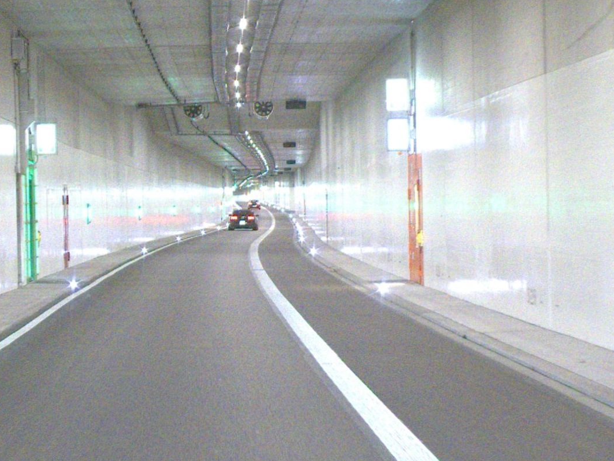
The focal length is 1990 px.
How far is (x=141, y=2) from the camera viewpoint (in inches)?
1282

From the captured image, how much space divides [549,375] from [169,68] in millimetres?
29448

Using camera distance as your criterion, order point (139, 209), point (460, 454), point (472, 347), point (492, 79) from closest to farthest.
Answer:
1. point (460, 454)
2. point (472, 347)
3. point (492, 79)
4. point (139, 209)

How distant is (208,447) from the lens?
13.3 metres

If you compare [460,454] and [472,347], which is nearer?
[460,454]

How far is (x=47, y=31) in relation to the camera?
37357 millimetres

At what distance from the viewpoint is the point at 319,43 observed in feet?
136

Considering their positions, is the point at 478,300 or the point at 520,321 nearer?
the point at 520,321

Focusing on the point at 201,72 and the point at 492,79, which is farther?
the point at 201,72

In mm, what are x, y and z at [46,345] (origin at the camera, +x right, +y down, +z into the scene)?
(-2985, 1305, 22763)

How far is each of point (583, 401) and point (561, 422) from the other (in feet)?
6.04

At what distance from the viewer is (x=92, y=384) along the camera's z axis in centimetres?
1784

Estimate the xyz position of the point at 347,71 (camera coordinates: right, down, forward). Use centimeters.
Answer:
(101, -393, 4959)

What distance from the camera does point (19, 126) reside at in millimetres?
34550

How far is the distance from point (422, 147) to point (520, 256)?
36.4 feet

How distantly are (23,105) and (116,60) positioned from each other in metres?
10.3

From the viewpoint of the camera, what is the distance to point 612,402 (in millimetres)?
16454

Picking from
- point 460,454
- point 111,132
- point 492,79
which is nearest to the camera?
point 460,454

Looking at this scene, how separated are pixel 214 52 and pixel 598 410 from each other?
27757mm

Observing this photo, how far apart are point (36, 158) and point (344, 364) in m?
17.8

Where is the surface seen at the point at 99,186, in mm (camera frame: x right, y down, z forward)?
(-5588, -1168, 53320)

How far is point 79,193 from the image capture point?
47.4 meters

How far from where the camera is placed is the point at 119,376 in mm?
18656
